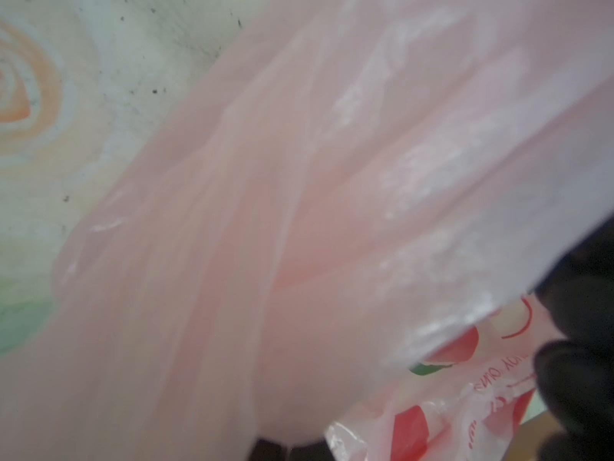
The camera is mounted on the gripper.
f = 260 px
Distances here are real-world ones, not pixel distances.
est. distance pixel (175, 100) to pixel (109, 149)	3.3 centimeters
pixel (0, 115) to pixel (207, 64) straight line	7.4 centimeters
pixel (207, 64) camera depth	11.3 centimeters
pixel (0, 115) depth value	7.2 centimeters
pixel (201, 53) distance from pixel (36, 304)	11.0 centimeters
estimated depth of pixel (36, 304)	7.7 centimeters
pixel (109, 149) z distance from camera	8.9 centimeters
